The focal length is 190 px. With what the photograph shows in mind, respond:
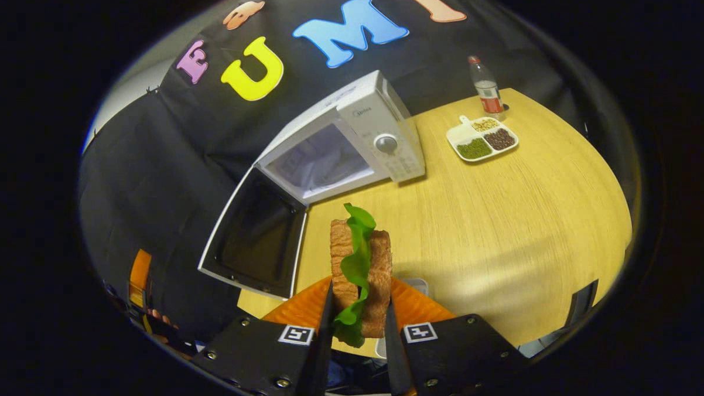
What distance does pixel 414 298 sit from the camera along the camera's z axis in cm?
10.1

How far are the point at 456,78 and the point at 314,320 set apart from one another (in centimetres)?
78.3

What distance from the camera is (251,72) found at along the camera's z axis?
0.527 meters

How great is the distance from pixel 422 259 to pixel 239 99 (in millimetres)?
972

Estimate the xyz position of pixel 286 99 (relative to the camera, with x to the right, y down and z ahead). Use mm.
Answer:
(-276, -467, 655)

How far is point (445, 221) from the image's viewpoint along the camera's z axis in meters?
0.311

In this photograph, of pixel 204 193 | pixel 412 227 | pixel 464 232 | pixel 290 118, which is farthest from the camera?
pixel 204 193

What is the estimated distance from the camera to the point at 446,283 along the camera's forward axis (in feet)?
0.781

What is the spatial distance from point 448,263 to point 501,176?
0.720 ft

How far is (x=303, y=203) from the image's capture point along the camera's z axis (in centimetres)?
59.3

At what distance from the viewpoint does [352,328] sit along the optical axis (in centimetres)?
9.6

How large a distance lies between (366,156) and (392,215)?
0.513 ft

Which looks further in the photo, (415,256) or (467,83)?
(467,83)

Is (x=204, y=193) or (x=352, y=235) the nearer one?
(x=352, y=235)

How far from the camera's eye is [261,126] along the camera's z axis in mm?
760

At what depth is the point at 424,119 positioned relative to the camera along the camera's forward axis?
572 millimetres

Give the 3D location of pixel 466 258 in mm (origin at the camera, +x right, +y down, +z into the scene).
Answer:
(182, 109, 244)

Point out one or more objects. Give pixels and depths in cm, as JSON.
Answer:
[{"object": "red label", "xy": [492, 106], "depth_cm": 31.5}, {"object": "white microwave", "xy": [376, 122], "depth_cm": 30.5}, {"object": "wooden table", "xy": [505, 231], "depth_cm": 22.4}]
